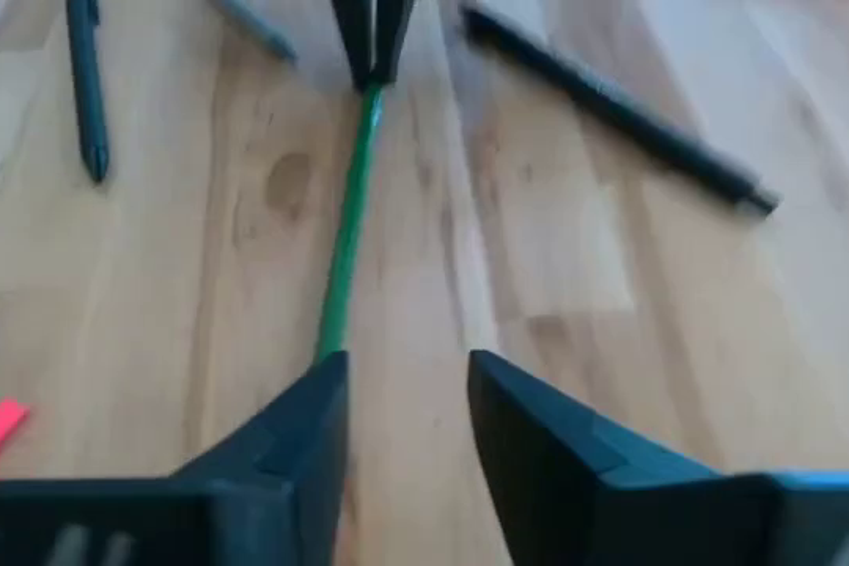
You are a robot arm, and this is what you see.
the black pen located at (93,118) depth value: 19.7 cm.
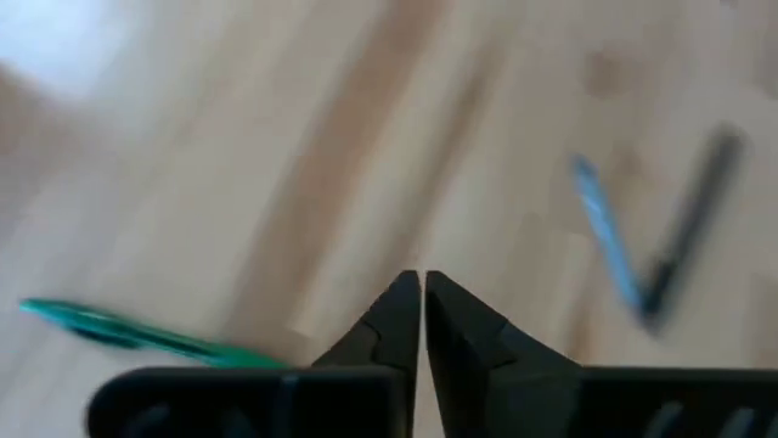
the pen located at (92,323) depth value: 20.0 cm.
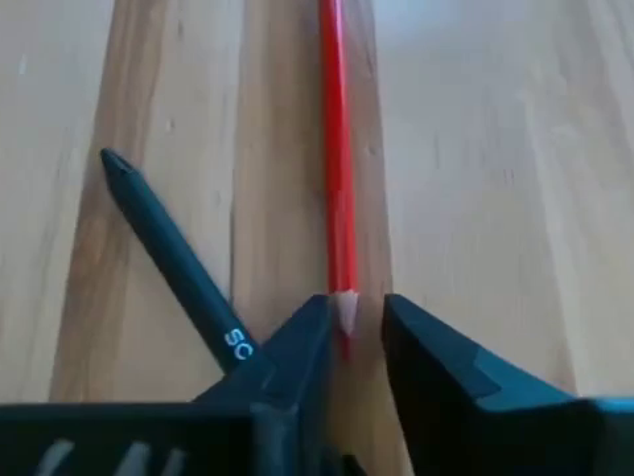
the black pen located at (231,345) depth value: 10.0 cm.
